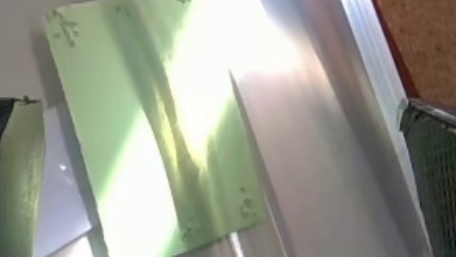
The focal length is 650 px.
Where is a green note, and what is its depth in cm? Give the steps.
Position in the image: (152, 135)
Edges: (79, 147), (239, 102)
Apparent span = √((239 − 79)² + (147 − 102)²) = 166 px
Actual span ≈ 5.0 cm
Distance = focal length × actual span ÷ apparent span = 650 × 5.0 ÷ 166 = 19.6 cm
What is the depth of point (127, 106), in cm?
18.5
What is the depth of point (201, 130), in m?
0.190
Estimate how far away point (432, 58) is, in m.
0.221
